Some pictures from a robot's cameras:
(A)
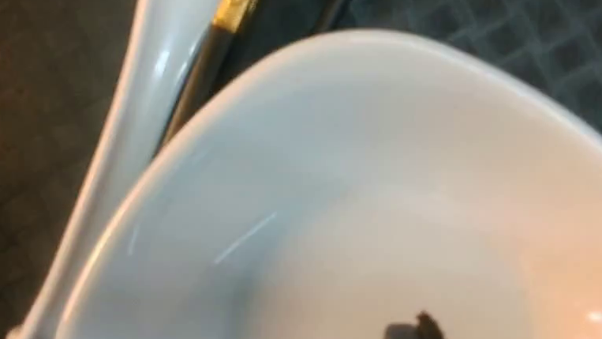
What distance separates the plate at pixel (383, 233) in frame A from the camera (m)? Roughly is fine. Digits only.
0.18

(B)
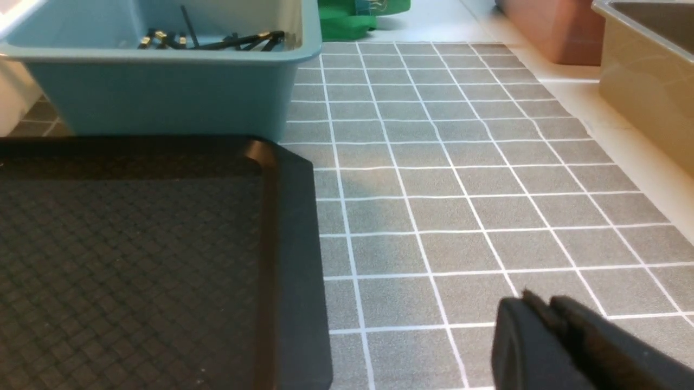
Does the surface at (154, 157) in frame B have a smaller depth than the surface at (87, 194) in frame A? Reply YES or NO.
NO.

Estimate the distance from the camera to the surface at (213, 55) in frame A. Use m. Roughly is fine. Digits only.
0.17

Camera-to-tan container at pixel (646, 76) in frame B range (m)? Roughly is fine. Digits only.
0.46

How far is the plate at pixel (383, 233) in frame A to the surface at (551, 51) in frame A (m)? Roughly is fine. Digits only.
0.06

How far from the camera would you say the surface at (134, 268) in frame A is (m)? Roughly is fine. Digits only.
0.17

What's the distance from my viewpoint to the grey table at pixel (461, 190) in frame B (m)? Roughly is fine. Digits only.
0.39

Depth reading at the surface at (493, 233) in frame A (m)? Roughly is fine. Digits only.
0.17

